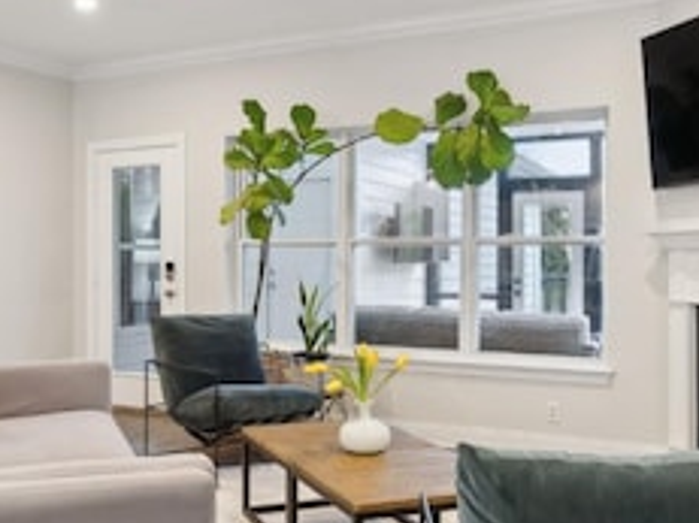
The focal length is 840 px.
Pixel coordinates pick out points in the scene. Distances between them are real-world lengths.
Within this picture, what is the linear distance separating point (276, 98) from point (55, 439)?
329 cm

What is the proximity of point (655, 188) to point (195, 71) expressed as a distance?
3.37 metres

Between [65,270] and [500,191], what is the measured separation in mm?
3491

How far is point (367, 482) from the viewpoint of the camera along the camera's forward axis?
9.28 ft

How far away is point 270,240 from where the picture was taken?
5.98 meters

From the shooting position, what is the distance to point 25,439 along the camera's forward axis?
330 centimetres

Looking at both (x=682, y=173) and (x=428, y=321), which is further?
(x=428, y=321)

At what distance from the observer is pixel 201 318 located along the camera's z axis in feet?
16.0

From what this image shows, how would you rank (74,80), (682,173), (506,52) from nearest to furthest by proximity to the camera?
(682,173)
(506,52)
(74,80)

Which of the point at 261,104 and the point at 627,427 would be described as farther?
the point at 261,104

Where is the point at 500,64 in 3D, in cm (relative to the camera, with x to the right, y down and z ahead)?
(93, -121, 521)

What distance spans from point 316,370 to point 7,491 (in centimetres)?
300

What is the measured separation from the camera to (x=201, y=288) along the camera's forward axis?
20.3 feet

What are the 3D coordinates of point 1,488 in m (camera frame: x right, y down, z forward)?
(-0.76, 0.50, 1.81)

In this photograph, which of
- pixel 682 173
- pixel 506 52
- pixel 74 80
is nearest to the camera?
pixel 682 173

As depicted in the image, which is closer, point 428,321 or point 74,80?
point 428,321

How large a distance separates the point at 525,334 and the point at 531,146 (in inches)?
46.6

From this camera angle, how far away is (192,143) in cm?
619

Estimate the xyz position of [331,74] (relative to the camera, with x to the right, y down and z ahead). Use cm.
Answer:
(-13, -128, 574)

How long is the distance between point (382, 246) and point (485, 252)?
728 millimetres

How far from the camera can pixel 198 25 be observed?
557cm

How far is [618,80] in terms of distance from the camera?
4.86m

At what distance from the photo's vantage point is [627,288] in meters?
4.83
